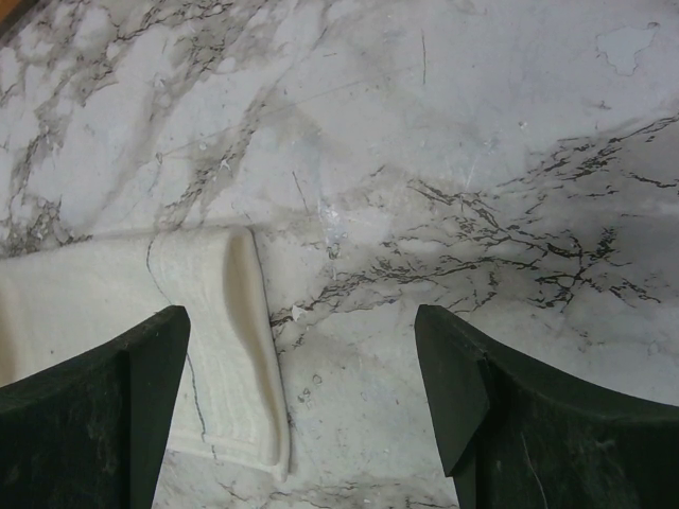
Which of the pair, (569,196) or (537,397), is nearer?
(537,397)

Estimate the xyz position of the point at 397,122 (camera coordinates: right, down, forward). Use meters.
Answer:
(0.024, -0.056, 0.196)

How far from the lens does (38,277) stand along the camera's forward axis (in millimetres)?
381

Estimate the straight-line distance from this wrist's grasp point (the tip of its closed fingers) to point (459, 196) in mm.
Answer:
83

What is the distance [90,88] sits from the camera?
30.9 cm

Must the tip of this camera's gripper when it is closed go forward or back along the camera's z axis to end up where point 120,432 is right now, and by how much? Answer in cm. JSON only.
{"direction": "back", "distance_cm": 5.4}

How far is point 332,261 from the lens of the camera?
226 mm

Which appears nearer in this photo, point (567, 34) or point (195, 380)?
point (567, 34)

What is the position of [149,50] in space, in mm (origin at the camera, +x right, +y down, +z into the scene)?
(-114, -122, 271)

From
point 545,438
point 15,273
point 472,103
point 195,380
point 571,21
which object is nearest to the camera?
point 545,438

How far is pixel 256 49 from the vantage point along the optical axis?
0.228m

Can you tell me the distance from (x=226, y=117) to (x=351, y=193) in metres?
0.087

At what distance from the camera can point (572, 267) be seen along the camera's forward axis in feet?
0.556

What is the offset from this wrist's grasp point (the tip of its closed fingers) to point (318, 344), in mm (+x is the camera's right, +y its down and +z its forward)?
(1, 27, 91)

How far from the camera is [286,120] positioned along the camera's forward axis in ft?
0.740

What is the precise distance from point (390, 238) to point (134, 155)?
0.190 m

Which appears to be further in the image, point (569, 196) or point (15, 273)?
point (15, 273)

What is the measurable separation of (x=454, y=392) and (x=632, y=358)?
94 millimetres

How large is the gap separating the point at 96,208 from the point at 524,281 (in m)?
0.297

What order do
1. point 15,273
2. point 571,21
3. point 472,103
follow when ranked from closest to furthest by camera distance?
point 571,21 → point 472,103 → point 15,273

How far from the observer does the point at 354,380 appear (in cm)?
23.1

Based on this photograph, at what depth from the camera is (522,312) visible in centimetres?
18.2

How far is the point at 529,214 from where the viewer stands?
6.85 inches

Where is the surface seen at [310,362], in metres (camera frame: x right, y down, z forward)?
(-0.016, 0.057, 0.245)

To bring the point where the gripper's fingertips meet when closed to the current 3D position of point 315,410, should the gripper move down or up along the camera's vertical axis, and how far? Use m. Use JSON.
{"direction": "down", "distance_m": 0.066}

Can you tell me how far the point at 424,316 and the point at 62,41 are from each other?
13.04 inches

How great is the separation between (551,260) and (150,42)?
250 millimetres
